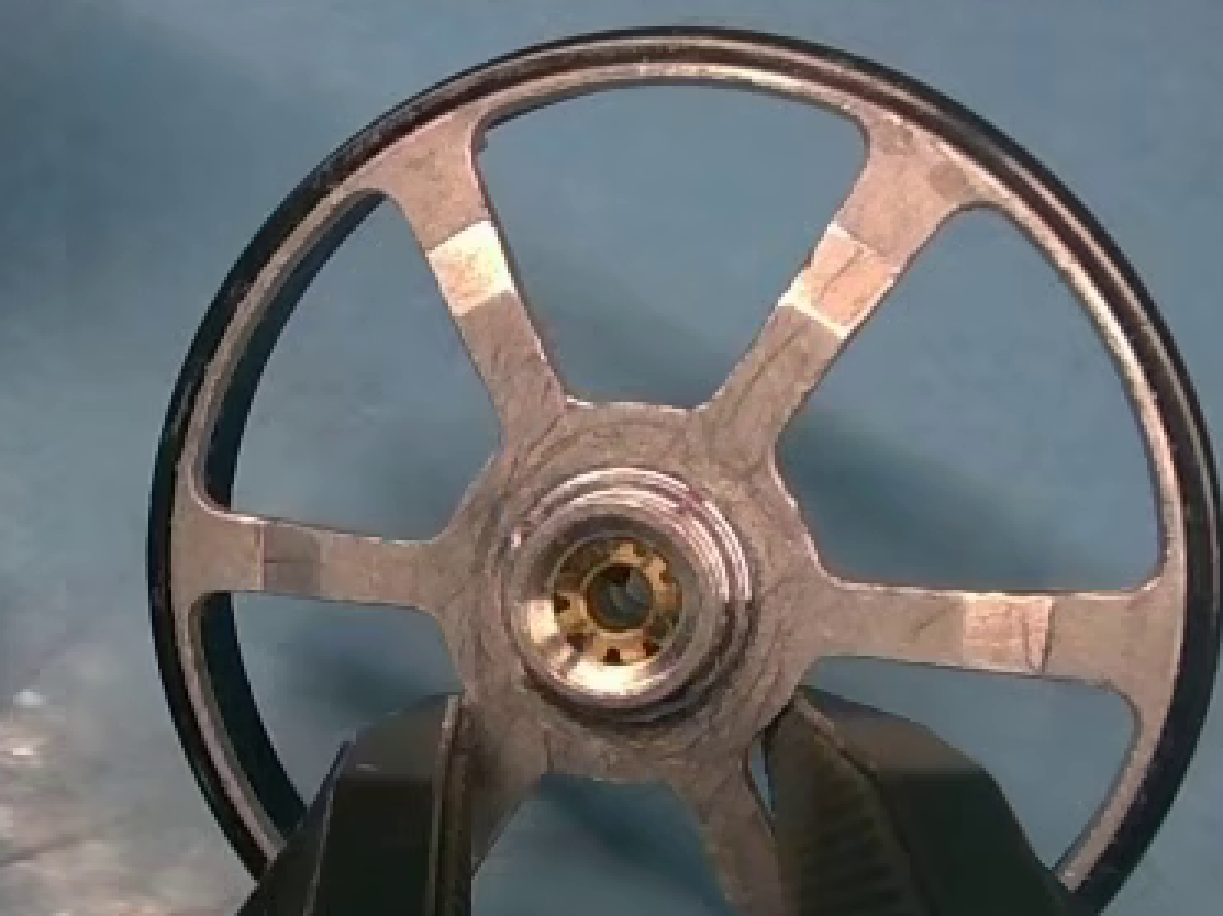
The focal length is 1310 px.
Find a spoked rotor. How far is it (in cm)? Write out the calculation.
Pixel: (687, 558)
Edges: (174, 388), (1220, 589)
Apparent span = sqrt((1220 - 174)^2 + (589 - 388)^2) = 1065 px
Physical span ≈ 7.8 cm
Distance = focal length * physical span / apparent span = 1310 * 7.8 / 1065 = 9.6 cm
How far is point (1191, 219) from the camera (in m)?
0.177
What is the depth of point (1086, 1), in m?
0.193
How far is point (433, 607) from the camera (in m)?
0.097
